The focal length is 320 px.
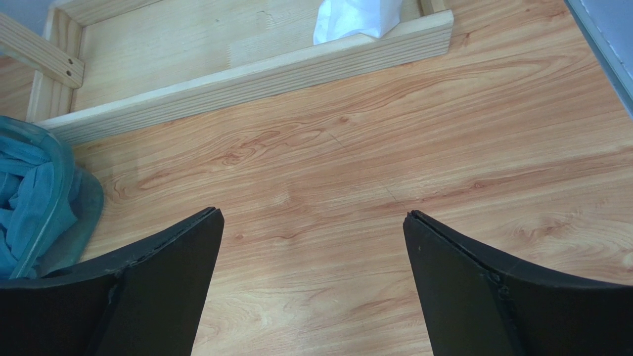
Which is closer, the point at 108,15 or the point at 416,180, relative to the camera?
the point at 416,180

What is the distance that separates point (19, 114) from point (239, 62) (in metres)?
0.417

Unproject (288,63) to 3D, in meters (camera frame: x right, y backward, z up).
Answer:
(-0.027, -0.356, 0.127)

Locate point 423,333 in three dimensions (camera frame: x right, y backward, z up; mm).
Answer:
(104, -295, -145)

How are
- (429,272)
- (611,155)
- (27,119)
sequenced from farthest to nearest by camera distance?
(27,119)
(611,155)
(429,272)

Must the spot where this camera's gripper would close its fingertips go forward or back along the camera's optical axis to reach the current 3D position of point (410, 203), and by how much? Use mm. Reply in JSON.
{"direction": "forward", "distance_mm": 180}

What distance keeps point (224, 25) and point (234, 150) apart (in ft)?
0.643

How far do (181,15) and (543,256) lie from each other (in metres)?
0.562

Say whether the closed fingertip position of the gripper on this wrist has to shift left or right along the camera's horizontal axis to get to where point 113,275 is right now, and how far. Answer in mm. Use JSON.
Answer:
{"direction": "left", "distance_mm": 45}

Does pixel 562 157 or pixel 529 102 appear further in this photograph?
pixel 529 102

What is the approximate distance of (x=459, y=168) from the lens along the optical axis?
326 millimetres

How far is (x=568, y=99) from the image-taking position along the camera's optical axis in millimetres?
316

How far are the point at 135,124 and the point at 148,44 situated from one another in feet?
0.465

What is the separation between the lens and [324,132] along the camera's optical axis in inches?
14.87

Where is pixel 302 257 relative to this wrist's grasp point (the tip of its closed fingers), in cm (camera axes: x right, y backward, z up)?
(-1.0, -19.5, -7.0)

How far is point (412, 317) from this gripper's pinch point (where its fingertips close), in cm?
21.4

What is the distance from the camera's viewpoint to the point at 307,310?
1.078 ft

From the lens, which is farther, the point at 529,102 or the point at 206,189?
the point at 206,189

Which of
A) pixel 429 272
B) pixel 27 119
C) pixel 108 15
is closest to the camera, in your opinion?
pixel 429 272

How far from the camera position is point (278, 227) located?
361 millimetres

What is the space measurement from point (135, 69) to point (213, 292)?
35.9 centimetres

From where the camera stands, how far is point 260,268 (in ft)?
1.160

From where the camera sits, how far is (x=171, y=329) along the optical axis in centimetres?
10.1

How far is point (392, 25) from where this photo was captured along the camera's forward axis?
12.53 inches

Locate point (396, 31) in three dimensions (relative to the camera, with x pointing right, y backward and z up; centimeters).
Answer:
(8.7, -32.7, 15.0)

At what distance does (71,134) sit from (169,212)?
0.200m

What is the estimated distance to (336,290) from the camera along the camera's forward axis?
0.326m
